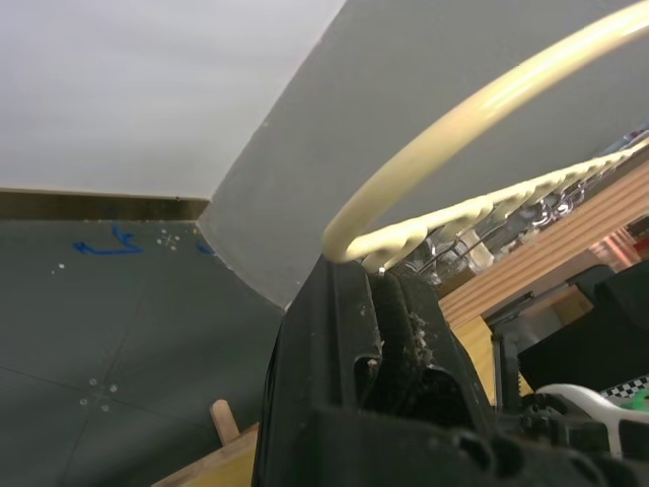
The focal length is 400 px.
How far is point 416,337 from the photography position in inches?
2.62

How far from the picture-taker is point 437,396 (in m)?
0.063

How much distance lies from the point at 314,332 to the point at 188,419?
0.887m

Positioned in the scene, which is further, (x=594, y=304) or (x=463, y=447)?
(x=594, y=304)

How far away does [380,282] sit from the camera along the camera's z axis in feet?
0.253

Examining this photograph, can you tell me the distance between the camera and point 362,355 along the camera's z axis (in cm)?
6.1

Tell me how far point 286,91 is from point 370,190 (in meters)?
0.967

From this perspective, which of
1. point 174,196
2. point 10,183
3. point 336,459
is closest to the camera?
point 336,459

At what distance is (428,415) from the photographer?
0.211ft

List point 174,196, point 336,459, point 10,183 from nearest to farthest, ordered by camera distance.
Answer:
1. point 336,459
2. point 10,183
3. point 174,196

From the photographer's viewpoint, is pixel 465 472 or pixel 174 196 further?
pixel 174 196

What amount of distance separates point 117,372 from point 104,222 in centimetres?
39.0

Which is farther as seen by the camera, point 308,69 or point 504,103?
point 308,69

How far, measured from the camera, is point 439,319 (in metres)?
0.071

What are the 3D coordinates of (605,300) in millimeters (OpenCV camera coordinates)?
(618, 130, 866)

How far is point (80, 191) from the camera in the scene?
2.625 feet

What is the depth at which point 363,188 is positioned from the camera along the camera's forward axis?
6.7 centimetres

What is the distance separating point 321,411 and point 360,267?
32 millimetres

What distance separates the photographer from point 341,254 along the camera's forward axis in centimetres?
7.4

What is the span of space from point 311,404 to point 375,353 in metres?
0.012

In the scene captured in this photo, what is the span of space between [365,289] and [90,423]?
874 millimetres

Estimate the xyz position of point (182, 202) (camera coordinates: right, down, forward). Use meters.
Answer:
(-0.384, -0.106, 1.067)

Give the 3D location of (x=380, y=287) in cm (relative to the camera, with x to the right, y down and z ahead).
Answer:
(1.1, 0.9, 7.6)
